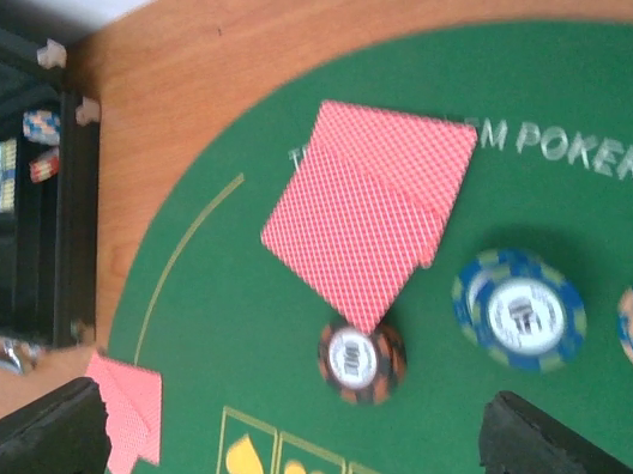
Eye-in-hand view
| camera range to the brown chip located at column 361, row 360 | 22.1 cm |
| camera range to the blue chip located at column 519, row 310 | 18.1 cm |
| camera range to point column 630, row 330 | 16.9 cm |
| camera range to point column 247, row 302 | 28.0 cm |
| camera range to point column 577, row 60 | 19.0 cm |
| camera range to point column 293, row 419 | 25.8 cm |
